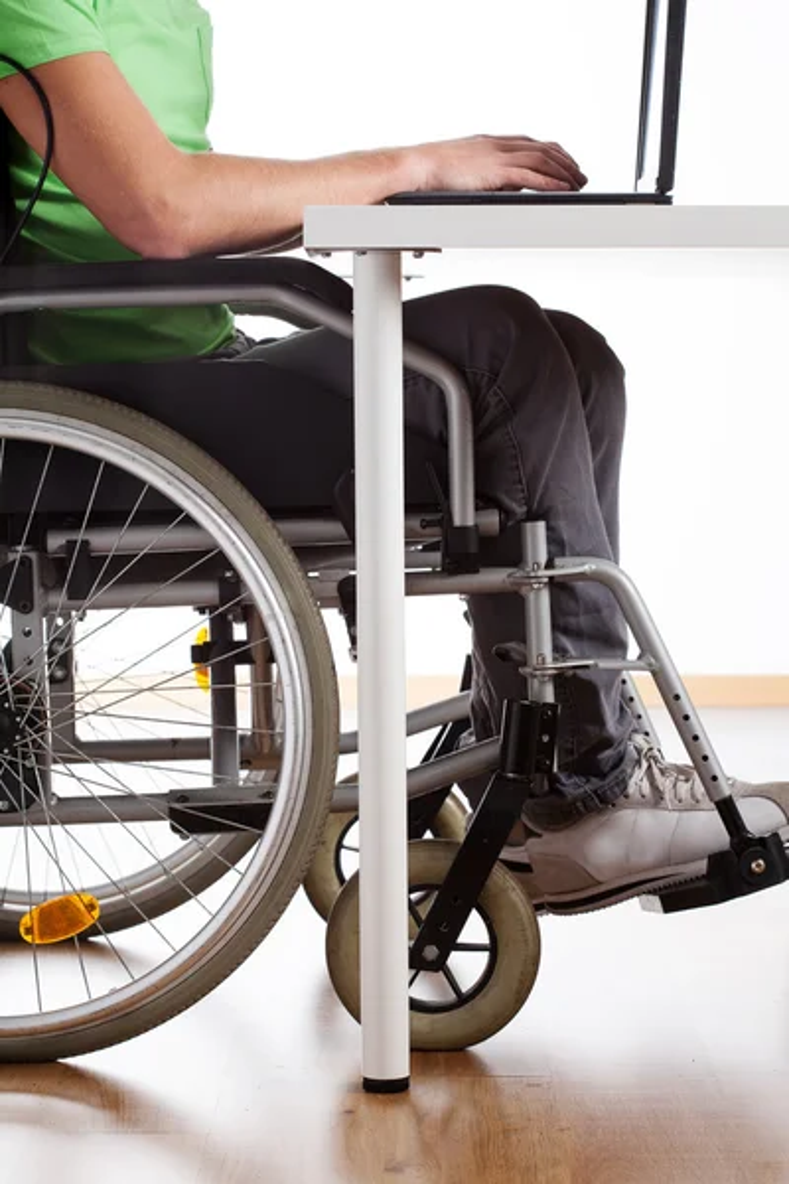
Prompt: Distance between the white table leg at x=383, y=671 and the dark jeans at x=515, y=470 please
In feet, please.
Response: 1 foot

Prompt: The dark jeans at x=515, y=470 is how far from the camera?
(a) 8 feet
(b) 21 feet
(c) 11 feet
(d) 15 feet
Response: a

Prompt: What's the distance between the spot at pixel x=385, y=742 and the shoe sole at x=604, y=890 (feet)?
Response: 1 foot

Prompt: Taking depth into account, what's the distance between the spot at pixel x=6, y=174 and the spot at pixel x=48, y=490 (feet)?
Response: 1 foot

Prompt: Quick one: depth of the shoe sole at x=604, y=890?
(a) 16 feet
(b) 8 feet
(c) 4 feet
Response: b

